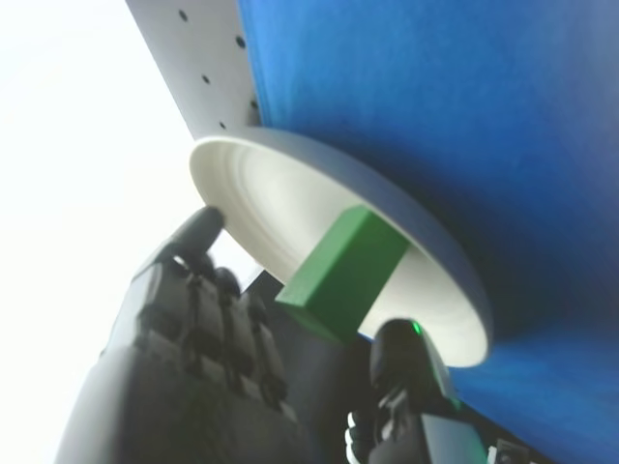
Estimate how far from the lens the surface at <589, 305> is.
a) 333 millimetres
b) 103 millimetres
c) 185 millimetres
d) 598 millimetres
b
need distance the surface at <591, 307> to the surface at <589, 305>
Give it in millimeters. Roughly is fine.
1 millimetre
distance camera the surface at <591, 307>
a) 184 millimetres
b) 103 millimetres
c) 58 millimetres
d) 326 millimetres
b
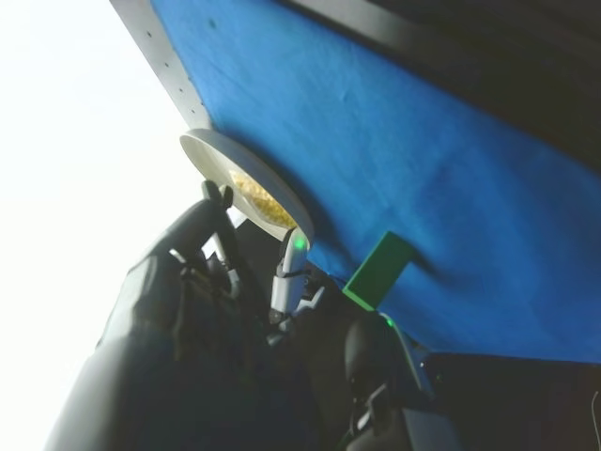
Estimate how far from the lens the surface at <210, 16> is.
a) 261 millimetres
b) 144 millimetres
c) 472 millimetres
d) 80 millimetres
b
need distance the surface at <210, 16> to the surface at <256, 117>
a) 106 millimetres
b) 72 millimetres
b
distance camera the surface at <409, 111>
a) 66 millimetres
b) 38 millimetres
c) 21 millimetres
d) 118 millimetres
d
